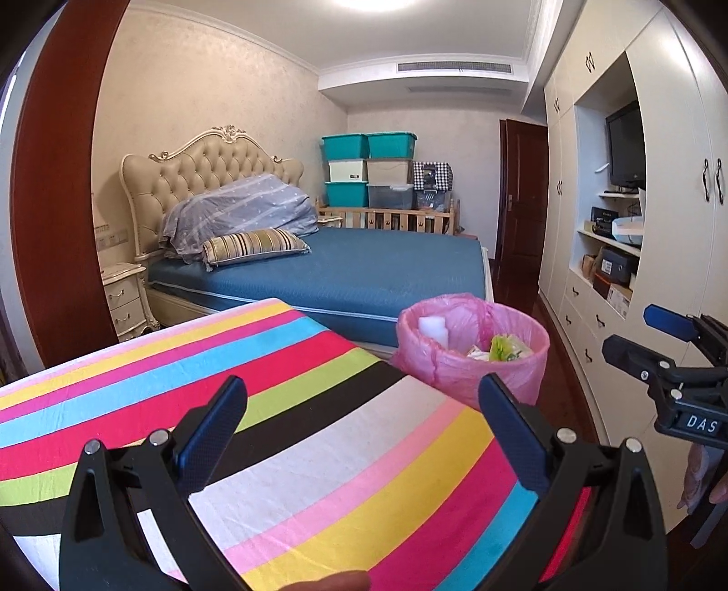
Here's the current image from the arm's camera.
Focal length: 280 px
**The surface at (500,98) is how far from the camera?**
2.8 m

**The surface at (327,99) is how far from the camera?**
3.3 m

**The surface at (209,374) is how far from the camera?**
0.3 m

